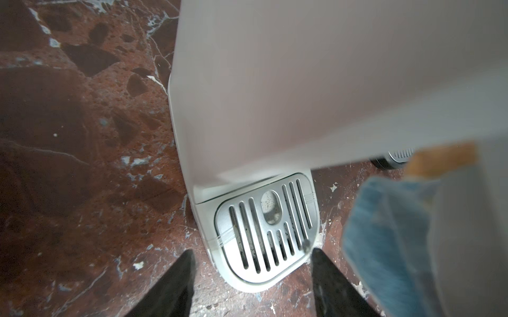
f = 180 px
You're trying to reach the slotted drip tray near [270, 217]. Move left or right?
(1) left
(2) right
2

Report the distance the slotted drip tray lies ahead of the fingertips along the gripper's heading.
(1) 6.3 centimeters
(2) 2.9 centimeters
1

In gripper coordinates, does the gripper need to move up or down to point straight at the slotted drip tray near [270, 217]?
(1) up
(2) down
2

